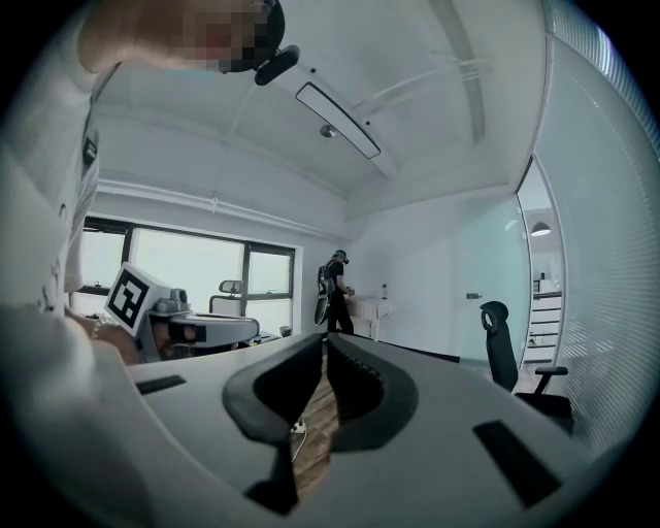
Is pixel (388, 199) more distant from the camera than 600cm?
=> no
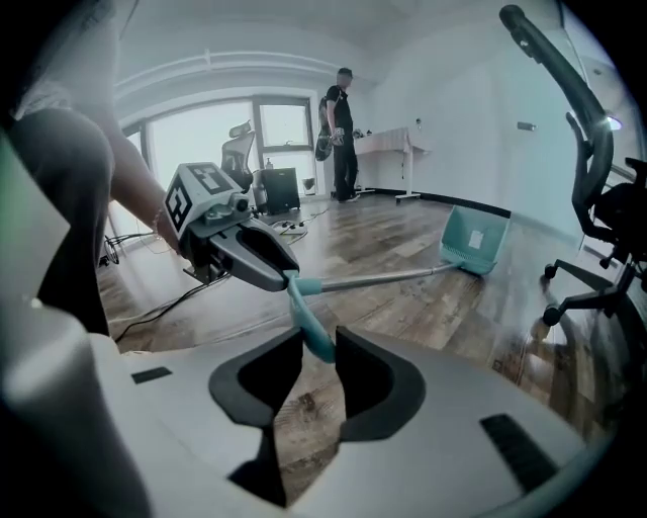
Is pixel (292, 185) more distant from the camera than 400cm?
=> no
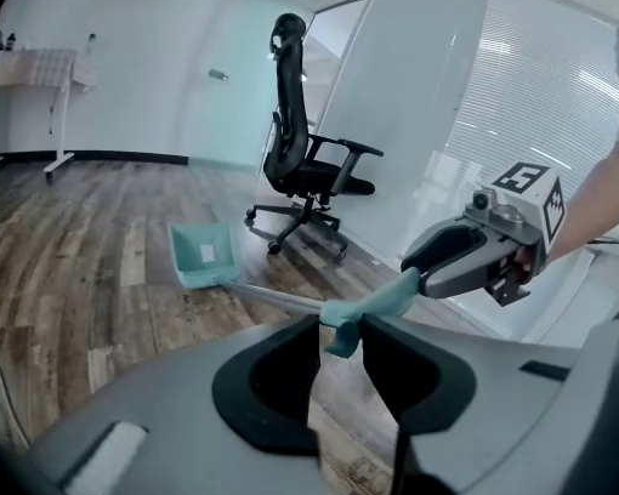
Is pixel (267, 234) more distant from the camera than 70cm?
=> yes
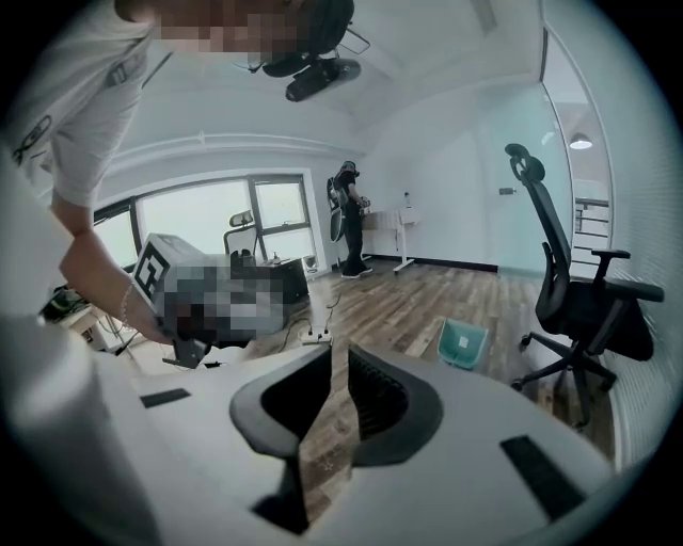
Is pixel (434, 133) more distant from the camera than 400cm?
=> no
